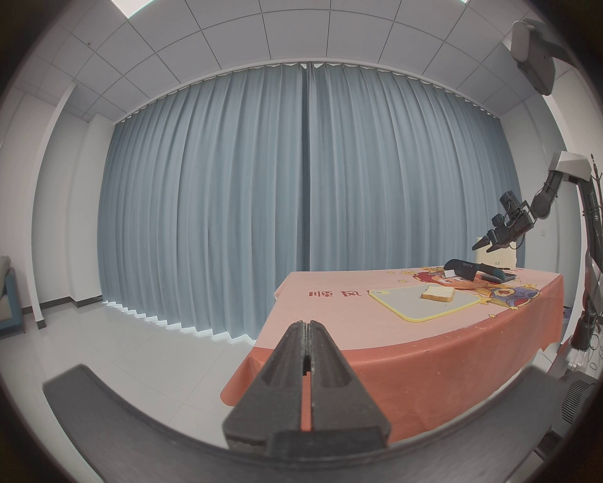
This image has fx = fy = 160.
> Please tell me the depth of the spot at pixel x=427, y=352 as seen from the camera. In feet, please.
~0.5 ft
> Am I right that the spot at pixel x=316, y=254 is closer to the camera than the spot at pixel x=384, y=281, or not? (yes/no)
No
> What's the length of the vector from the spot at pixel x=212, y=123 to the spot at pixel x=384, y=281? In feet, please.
~6.0 ft
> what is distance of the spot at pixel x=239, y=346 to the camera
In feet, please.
~3.9 ft
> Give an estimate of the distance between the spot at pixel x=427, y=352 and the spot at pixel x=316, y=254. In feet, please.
~3.4 ft
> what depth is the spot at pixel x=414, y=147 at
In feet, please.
~3.8 ft
